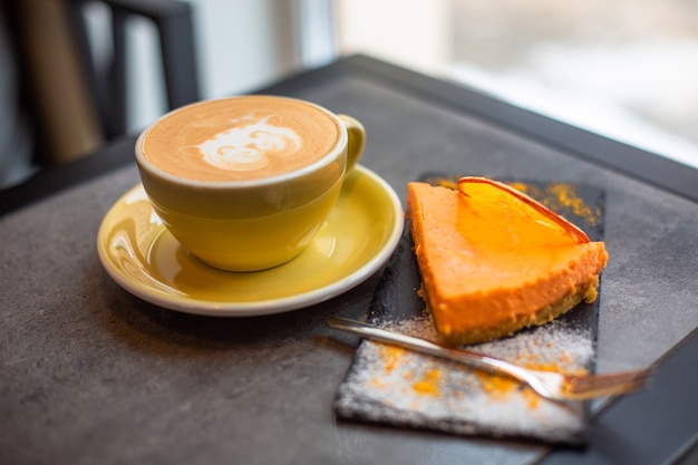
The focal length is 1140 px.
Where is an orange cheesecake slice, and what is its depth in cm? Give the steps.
Pixel: (496, 260)
Edge pixels: (411, 231), (594, 291)
Apparent span = √((594 - 411)² + (291 - 231)²) = 193 px
Real span ≈ 9.6 cm
Distance from the camera = focal length · real span / apparent span = 1140 · 9.6 / 193 = 56.7 cm
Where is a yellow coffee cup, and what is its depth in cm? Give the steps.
Pixel: (246, 175)
Edge pixels: (146, 191), (360, 155)
Apparent span = √((360 - 146)² + (191 - 155)²) = 217 px
Real span ≈ 11.0 cm
Distance from the camera = focal length · real span / apparent span = 1140 · 11.0 / 217 = 57.8 cm
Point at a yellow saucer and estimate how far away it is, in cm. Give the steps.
Pixel: (255, 291)
Edge pixels: (106, 269), (398, 240)
Apparent span = √((398 - 106)² + (269 - 240)²) = 293 px
Real span ≈ 15.5 cm
Distance from the camera = focal length · real span / apparent span = 1140 · 15.5 / 293 = 60.3 cm
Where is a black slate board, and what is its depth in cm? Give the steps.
Pixel: (413, 308)
Edge pixels: (352, 419), (602, 228)
Apparent span = √((602 - 352)² + (419 - 228)²) = 315 px
Real span ≈ 15.3 cm
Distance from the camera = focal length · real span / apparent span = 1140 · 15.3 / 315 = 55.4 cm
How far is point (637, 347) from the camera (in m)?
0.548
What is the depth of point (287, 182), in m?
0.554
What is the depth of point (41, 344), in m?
0.570
